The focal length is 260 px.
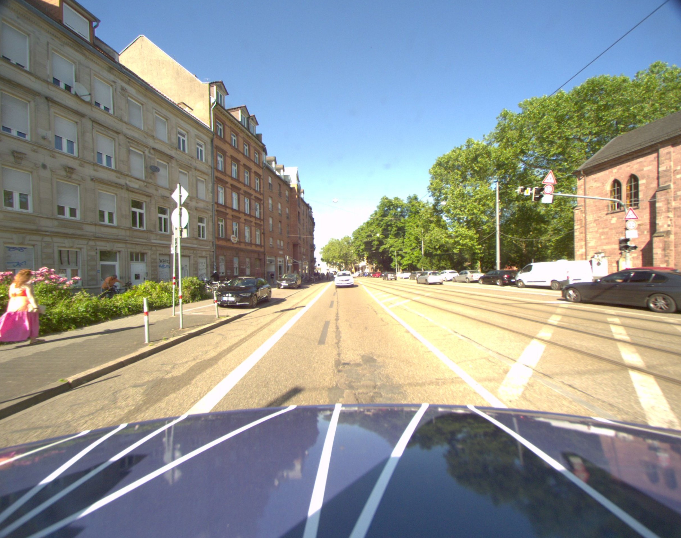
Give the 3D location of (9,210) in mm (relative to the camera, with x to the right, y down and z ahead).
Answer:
(-15556, -2722, 12047)

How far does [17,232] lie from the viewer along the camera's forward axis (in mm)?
12074

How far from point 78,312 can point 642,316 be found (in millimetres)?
18404

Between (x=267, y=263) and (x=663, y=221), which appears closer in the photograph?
(x=663, y=221)

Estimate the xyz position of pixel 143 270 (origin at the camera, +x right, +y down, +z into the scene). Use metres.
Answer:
(-13.86, 0.14, 17.94)

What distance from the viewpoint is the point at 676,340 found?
18.9 feet

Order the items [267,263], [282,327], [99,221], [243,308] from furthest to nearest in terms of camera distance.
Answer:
1. [267,263]
2. [99,221]
3. [243,308]
4. [282,327]

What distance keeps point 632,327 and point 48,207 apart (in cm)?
2438

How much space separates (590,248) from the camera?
2146 centimetres

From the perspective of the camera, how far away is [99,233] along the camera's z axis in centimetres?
1528

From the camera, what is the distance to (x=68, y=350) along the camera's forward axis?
5631mm

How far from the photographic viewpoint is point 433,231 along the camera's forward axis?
44707 mm

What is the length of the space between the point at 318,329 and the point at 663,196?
24503 mm

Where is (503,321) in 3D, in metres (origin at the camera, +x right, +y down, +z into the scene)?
(5.21, 1.69, 8.22)

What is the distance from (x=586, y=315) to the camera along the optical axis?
29.6ft

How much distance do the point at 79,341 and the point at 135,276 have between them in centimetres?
1350

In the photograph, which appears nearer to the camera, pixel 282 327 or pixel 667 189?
pixel 282 327

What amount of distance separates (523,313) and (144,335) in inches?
490

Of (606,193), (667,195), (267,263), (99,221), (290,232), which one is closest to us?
(99,221)

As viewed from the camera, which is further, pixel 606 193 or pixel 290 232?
pixel 290 232

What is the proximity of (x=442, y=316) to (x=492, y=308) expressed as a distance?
133 inches

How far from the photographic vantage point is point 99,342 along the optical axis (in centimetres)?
629

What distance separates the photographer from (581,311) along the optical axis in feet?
33.0
